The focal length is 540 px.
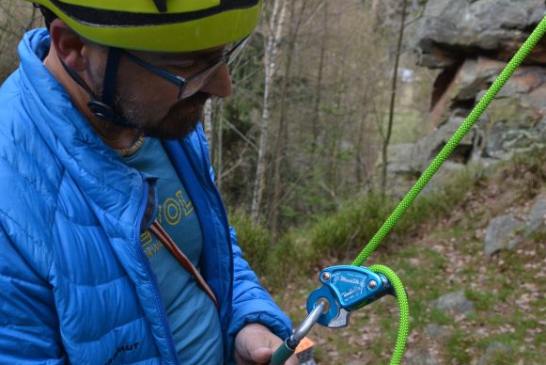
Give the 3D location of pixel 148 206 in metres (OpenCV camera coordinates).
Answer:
(-0.29, 0.06, 1.25)

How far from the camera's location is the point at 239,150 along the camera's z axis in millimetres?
16361

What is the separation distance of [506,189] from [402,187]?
2.62 metres

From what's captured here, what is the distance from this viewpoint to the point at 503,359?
14.8ft

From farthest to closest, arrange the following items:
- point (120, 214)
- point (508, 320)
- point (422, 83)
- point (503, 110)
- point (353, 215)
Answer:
1. point (422, 83)
2. point (503, 110)
3. point (353, 215)
4. point (508, 320)
5. point (120, 214)

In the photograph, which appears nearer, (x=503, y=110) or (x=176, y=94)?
(x=176, y=94)

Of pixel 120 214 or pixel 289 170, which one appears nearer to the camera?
pixel 120 214

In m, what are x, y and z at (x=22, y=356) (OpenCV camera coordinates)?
(-0.47, 0.32, 0.98)

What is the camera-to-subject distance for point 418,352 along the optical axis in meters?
4.98

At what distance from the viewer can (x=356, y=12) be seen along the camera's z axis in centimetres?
2053

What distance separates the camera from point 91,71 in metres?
1.21

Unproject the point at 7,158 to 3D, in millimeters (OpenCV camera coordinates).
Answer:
(-539, -49, 1057)

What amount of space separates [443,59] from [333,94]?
331 inches

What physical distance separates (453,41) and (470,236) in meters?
4.36

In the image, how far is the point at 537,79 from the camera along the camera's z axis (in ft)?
30.1

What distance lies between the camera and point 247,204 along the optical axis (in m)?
16.3

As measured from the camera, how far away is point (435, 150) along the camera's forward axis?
1033 centimetres

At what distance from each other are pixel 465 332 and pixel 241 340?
162 inches

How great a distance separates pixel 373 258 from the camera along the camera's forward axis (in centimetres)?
716

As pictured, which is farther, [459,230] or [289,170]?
[289,170]

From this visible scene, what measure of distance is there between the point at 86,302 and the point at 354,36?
19.3 meters

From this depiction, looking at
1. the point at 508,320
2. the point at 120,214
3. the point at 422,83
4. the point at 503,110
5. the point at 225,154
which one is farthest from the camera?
the point at 422,83

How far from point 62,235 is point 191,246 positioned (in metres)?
0.53
